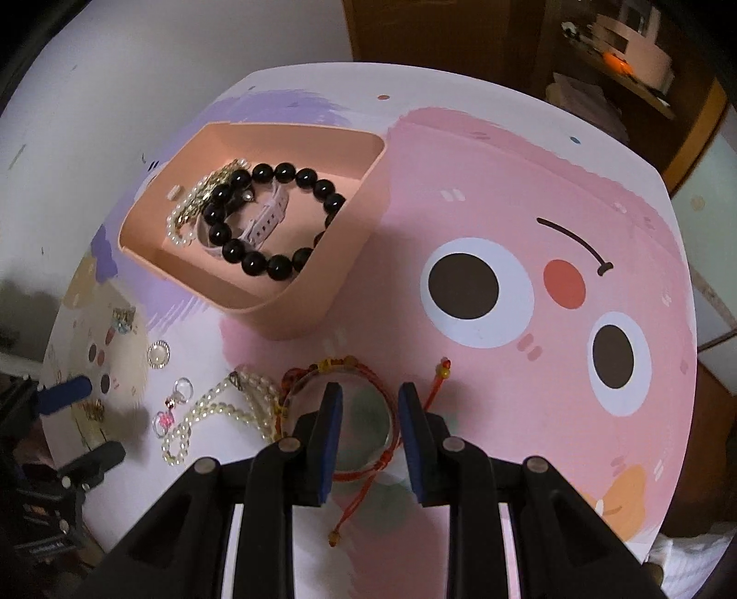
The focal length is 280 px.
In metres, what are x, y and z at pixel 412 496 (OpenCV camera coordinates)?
(0.021, 0.089, 0.118)

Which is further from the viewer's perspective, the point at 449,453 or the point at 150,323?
the point at 150,323

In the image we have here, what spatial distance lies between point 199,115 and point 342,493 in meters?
0.499

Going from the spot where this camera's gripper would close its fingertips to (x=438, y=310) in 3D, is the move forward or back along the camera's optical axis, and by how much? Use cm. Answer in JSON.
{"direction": "forward", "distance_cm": 2.1}

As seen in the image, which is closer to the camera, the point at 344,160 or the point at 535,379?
the point at 535,379

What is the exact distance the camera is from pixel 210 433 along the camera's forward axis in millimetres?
138

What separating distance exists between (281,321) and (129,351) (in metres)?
0.156

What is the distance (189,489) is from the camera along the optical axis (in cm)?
5.4

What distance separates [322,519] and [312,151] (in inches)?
9.02

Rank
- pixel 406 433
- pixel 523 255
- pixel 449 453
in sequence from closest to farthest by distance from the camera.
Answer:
pixel 449 453 → pixel 406 433 → pixel 523 255

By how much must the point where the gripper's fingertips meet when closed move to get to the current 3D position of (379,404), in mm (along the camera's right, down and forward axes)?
(4, 7, 7)

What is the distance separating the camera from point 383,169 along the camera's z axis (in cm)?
14.1

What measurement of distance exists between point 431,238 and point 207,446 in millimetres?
186

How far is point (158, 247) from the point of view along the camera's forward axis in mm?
185

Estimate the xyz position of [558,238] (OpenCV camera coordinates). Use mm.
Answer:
(132, -55, 158)

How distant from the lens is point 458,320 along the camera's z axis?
147 millimetres

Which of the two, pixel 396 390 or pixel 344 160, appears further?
pixel 344 160

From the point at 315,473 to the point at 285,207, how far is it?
17.1 cm

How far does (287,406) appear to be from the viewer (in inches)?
5.32

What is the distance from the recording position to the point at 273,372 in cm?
14.7

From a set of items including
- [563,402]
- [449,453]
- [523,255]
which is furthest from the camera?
[523,255]

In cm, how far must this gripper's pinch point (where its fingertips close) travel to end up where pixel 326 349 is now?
3.6

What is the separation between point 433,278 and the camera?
0.512ft

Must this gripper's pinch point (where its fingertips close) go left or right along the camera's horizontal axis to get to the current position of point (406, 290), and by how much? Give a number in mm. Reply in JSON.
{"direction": "right", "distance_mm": 19}

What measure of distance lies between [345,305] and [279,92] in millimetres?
326

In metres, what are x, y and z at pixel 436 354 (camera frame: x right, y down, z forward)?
(0.035, 0.019, 0.142)

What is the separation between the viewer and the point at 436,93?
0.231 m
